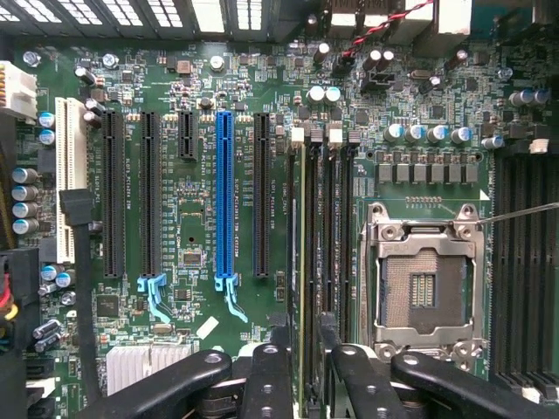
<question>Of the two, the surface at (432, 168) and the ram located at (302, 263), which is closest to the camera?</question>
<answer>The ram located at (302, 263).</answer>
<question>Of the two, the surface at (189, 394) and the surface at (495, 331), which is closest to the camera?</question>
<answer>The surface at (189, 394).</answer>
<question>Find the depth of the surface at (110, 54). Give it in cm.</question>
<answer>Approximately 18.8cm.</answer>
<question>What's the depth of the metal socket located at (423, 279) in this frame? Give it in cm.</question>
<answer>Approximately 20.3cm.</answer>
<question>Compute the norm of the vector from the ram located at (302, 263) to the metal socket located at (423, 279). Give it in cm.</question>
<answer>Approximately 8.4cm.</answer>
<question>Work out how far the surface at (501, 384) is from the camera's viewpoint. Give it in cm.</question>
<answer>Approximately 19.9cm.</answer>
<question>What distance separates the surface at (100, 279) from the camera? Give it in cm.</question>
<answer>Approximately 19.3cm.</answer>
